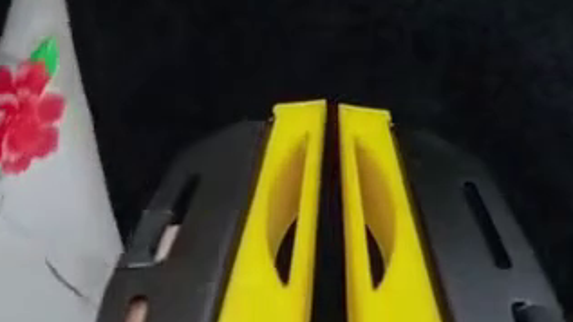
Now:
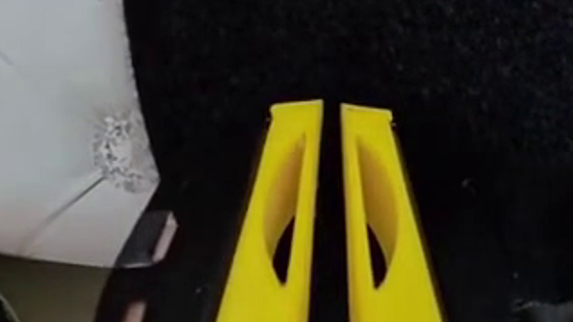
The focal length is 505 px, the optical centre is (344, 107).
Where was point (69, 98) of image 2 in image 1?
[78, 264]
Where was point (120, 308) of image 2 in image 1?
on the gripper
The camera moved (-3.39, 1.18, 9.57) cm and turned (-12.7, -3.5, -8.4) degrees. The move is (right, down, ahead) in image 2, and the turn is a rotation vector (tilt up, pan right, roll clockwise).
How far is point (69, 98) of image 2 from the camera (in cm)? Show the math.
In image 1: (78, 264)
Lens distortion: too large to triangulate
Depth by eye ≈ 18.6 cm
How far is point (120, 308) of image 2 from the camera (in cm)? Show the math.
In image 1: it moves with the camera, so can't triangulate
Depth by eye ≈ 7.2 cm
